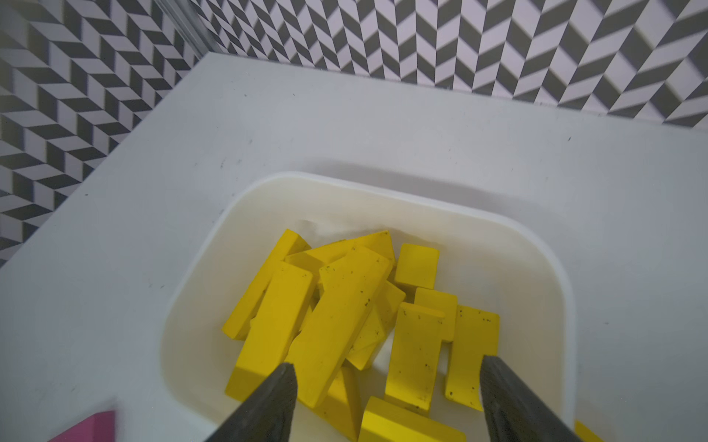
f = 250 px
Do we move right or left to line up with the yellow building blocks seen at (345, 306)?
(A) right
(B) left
B
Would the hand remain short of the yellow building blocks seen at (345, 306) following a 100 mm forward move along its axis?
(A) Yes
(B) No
B
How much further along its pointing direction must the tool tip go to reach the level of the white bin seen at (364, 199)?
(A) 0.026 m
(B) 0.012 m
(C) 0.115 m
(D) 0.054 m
C
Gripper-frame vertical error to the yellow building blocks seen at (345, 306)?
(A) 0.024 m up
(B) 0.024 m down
B
